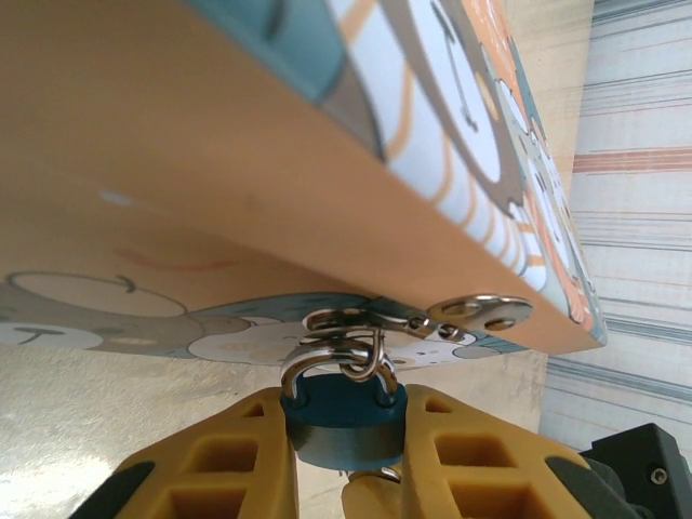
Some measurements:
Q: Which object, the spot at pixel <543, 302> or the spot at pixel <626, 300>, has more distance to the camera?
A: spot at pixel <626, 300>
Q: The spot at pixel <223, 446> is how far from the camera? In mm, please.
A: 71
Q: What distance is there between the spot at pixel <543, 302> and the spot at pixel <539, 383>? In mm, please.
A: 533
Q: What is the depth value of the spot at pixel <448, 416>? In mm, please.
A: 77
Q: Report the depth value at the spot at pixel <539, 383>. In mm, please.
A: 525
Q: If you stretched a string from the spot at pixel <626, 300> straight to the spot at pixel <448, 416>, how long would it be? In mm, please.
A: 613
Q: Looking at this photo, what's the depth of the spot at pixel <631, 51>? In mm, please.
A: 602
